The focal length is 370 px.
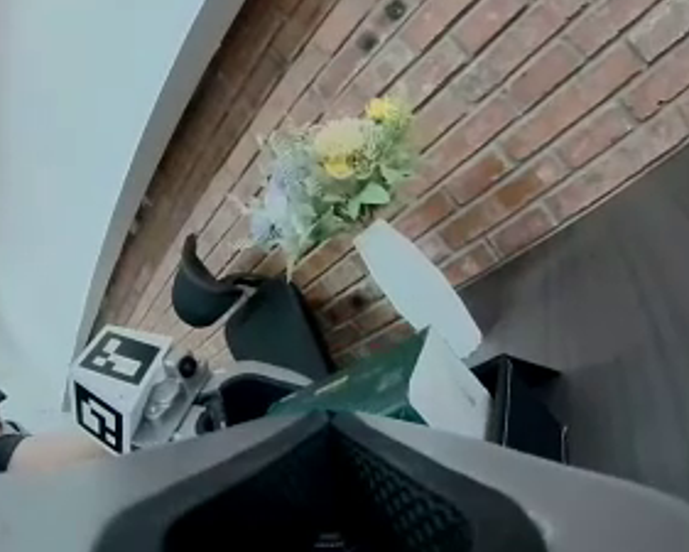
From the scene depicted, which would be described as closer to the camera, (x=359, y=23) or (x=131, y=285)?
(x=359, y=23)

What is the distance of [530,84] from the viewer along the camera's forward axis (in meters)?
0.453

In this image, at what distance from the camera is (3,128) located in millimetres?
1021

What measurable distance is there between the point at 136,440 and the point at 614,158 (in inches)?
25.24

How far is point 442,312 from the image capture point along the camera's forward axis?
17.92 inches

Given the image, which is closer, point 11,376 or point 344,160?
point 344,160

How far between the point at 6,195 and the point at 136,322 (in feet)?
2.758

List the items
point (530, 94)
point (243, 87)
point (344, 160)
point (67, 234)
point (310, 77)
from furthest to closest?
point (67, 234)
point (243, 87)
point (310, 77)
point (530, 94)
point (344, 160)

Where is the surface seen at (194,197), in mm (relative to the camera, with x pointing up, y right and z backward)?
(191, -372, -866)

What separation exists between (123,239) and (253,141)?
60.1 cm

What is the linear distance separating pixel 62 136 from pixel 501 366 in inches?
45.20

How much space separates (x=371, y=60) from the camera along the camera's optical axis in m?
0.534

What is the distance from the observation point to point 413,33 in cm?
48.7

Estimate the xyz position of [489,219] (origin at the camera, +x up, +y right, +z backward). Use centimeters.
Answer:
(8.9, 23.7, -57.9)

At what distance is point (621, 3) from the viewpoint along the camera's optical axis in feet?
1.125

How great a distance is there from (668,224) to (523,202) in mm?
236

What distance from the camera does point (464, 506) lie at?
6.1cm

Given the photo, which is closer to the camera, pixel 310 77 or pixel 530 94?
pixel 530 94

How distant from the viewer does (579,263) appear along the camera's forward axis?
41.9cm

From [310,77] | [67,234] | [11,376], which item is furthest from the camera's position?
[11,376]

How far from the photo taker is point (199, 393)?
291 millimetres

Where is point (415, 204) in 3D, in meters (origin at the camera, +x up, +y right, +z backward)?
(0.122, 0.123, -0.625)

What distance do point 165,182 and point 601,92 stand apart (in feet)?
3.146
